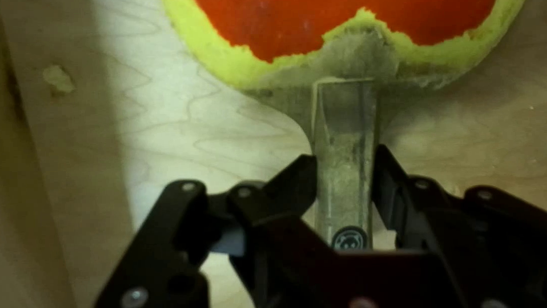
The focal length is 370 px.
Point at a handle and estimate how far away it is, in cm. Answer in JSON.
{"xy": [346, 110], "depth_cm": 14.1}
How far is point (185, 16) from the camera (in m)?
0.131
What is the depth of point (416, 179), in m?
0.130
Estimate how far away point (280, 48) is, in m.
0.133
